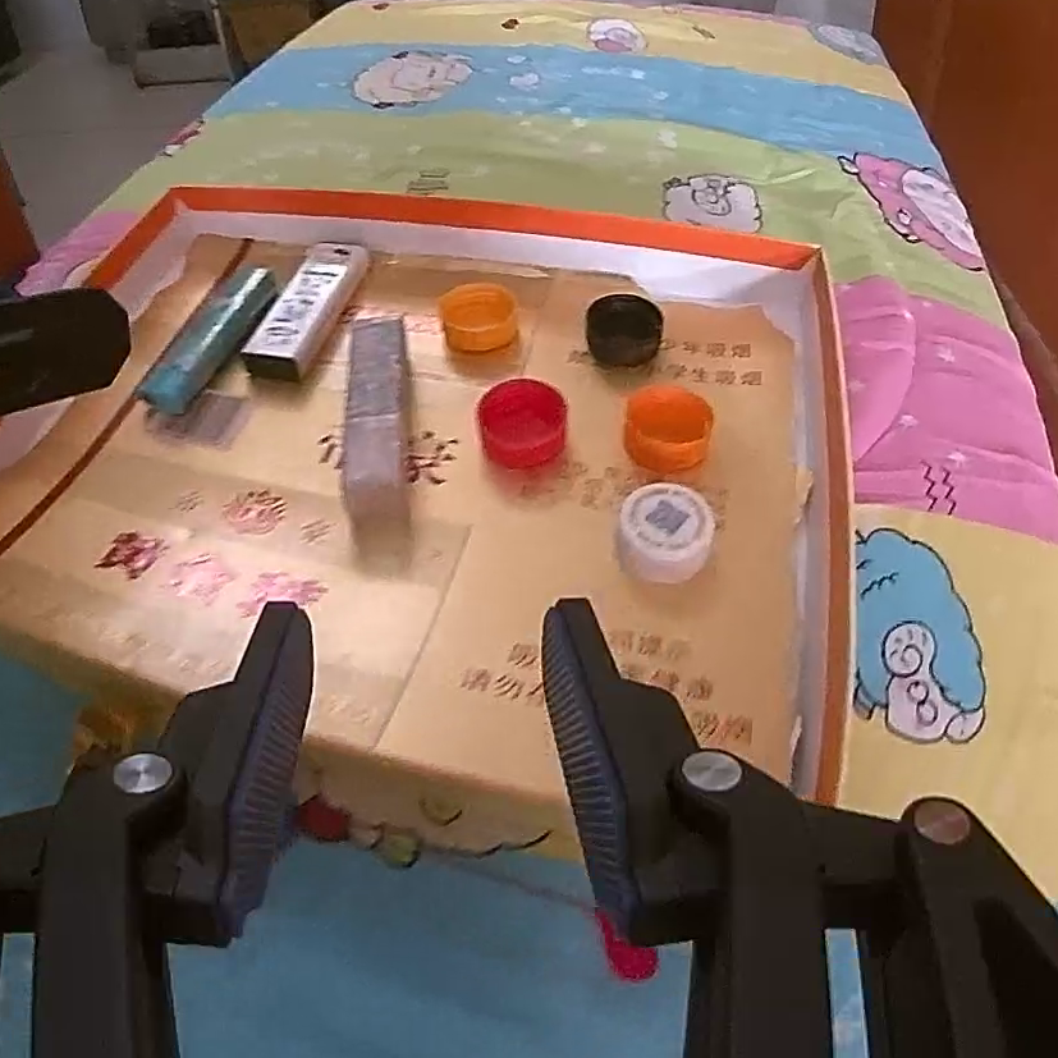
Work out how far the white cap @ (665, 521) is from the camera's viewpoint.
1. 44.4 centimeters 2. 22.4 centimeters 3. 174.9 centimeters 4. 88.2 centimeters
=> 2. 22.4 centimeters
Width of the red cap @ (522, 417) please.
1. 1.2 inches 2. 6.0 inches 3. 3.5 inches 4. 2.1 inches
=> 1. 1.2 inches
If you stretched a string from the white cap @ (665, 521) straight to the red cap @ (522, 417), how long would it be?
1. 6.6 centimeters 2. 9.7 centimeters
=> 1. 6.6 centimeters
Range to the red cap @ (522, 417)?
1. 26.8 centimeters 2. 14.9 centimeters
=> 1. 26.8 centimeters
